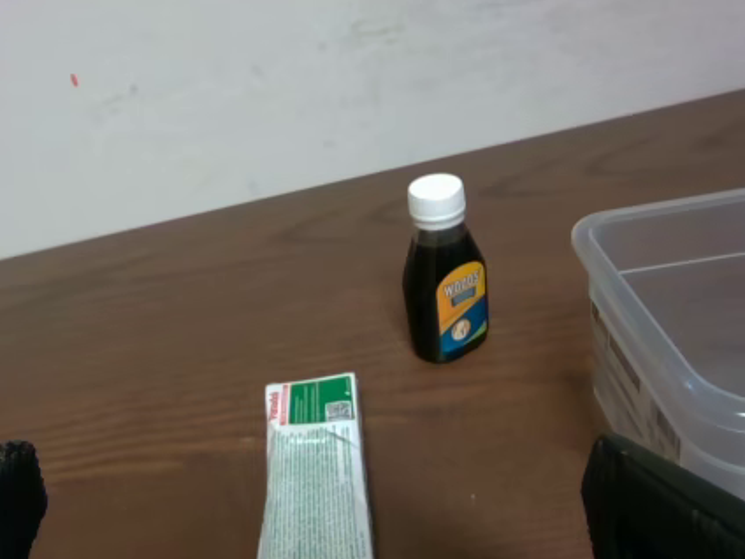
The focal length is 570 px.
end effector tip to the small dark bottle distance = 23.7 centimetres.
the container at (x=723, y=269) side relative to gripper (left/right) = Right.
